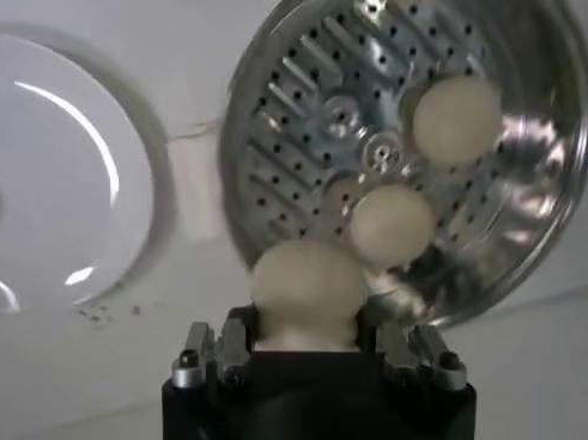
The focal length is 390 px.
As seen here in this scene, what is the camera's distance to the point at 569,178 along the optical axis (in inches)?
12.94

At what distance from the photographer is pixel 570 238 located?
607 mm

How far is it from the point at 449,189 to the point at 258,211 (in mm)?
186

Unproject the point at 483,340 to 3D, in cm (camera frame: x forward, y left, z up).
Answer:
(59.9, -28.8, -18.3)

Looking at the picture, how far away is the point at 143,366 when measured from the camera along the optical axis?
55.0 cm

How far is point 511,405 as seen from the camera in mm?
629

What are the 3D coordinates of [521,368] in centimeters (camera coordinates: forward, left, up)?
(61.3, -35.5, -23.2)

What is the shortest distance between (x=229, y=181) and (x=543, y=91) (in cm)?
28.3

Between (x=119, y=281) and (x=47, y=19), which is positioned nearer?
(x=47, y=19)

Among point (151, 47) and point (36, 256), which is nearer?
point (151, 47)

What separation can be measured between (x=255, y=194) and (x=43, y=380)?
1.436ft

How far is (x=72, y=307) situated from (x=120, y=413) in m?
0.179

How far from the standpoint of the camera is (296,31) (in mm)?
318

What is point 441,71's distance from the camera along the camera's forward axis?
0.349 meters

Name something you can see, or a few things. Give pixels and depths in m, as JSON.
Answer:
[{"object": "tray", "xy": [307, 109], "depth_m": 0.341}]

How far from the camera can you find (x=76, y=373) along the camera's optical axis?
0.539 meters

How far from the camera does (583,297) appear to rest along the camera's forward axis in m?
0.631
